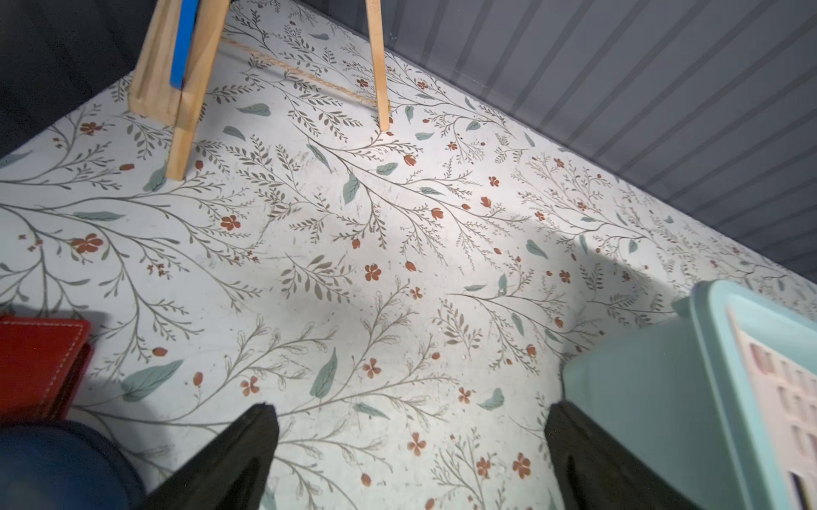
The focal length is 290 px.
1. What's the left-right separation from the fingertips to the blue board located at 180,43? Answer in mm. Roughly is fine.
134 mm left
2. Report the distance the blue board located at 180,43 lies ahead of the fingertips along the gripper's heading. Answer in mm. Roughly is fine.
about 141 mm
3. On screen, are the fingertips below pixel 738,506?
no
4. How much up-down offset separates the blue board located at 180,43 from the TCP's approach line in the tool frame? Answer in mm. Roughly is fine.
116 mm up
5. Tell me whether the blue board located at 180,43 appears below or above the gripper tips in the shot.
above
